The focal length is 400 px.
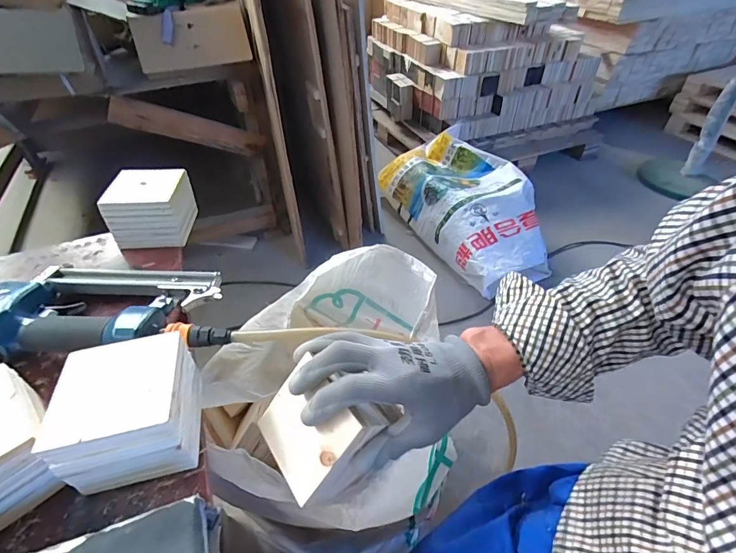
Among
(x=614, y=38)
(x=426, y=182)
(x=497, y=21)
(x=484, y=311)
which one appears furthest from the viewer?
(x=614, y=38)

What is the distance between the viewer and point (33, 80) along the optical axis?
3.241 feet

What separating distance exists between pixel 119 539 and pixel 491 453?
0.900m

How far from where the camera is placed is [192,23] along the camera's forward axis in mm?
1003

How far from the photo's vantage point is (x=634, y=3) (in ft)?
6.064

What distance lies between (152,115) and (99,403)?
107.2 cm

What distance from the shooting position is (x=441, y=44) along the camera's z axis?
168.8 cm

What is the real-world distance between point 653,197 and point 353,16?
160.0 cm

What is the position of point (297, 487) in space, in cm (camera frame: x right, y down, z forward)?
(-5.9, 17.5, 33.0)

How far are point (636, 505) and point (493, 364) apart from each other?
162 millimetres

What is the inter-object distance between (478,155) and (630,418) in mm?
1036

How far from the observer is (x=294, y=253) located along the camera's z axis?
4.779ft

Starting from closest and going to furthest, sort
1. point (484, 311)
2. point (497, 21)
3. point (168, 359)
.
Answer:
point (168, 359)
point (484, 311)
point (497, 21)

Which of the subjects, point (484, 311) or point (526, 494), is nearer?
point (526, 494)

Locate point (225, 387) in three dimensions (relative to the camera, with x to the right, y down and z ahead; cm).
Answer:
(-18.4, 14.3, 51.2)

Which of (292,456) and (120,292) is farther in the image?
(120,292)

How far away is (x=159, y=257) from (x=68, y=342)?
17.8cm

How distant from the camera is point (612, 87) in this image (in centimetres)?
204.4

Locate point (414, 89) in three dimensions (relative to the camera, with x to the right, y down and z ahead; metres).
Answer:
(0.215, -0.865, 1.834)

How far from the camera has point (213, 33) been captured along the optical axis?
1024mm

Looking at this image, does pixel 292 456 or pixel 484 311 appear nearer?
pixel 292 456

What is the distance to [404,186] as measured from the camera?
1561 mm

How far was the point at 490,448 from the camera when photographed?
995 millimetres
